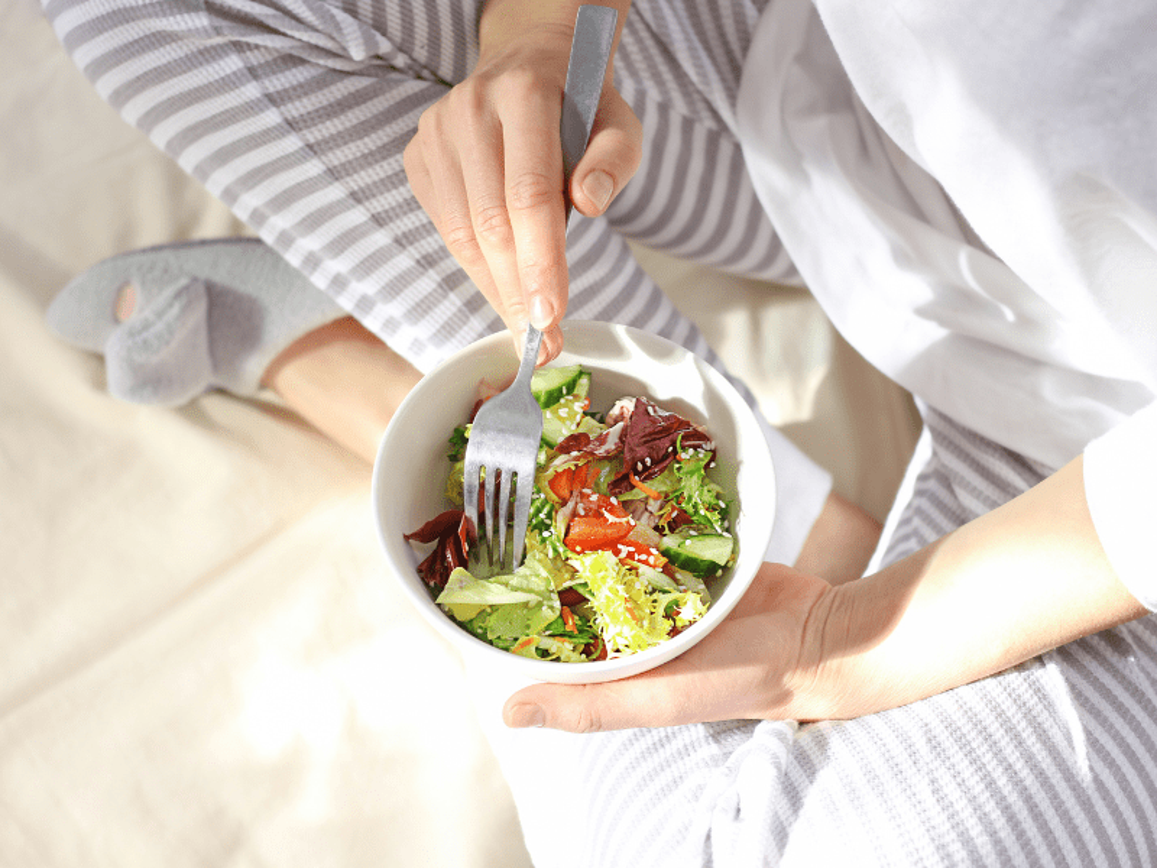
Measured across, the white ceramic bowl at (611, 379) comes to 15.2 centimeters.
Relative to the camera, the cucumber slice at (697, 551) sits at a depth of 40.8 centimeters.
Measured from the camera, the white ceramic bowl at (611, 379) is 44.9 centimeters away.
